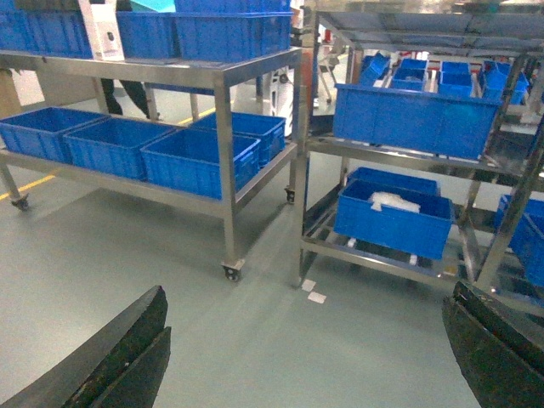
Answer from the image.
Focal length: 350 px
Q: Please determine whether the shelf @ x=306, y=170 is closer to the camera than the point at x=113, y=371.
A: no
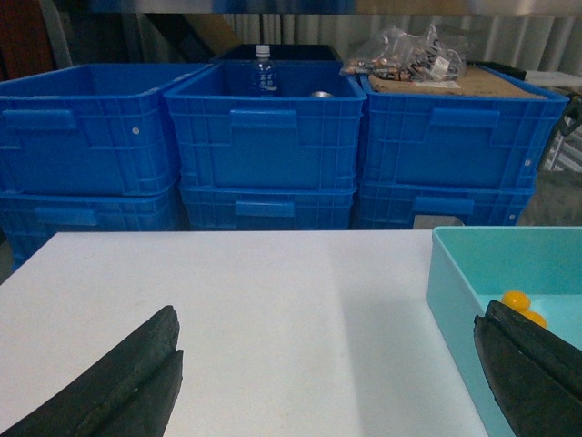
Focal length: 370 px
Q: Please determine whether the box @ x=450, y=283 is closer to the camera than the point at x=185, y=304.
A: yes
